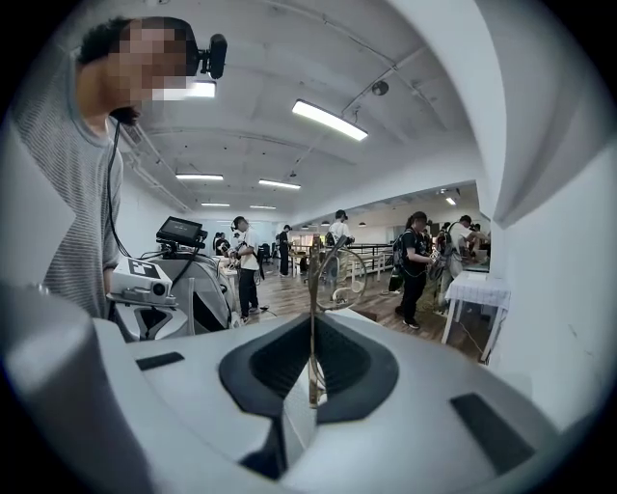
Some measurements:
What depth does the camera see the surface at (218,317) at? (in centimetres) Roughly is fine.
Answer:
35 centimeters.
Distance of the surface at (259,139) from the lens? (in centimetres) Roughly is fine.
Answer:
263 centimeters.
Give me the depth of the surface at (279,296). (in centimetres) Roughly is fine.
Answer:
310 centimeters.
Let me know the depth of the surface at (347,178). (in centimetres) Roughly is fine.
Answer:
397 centimeters.
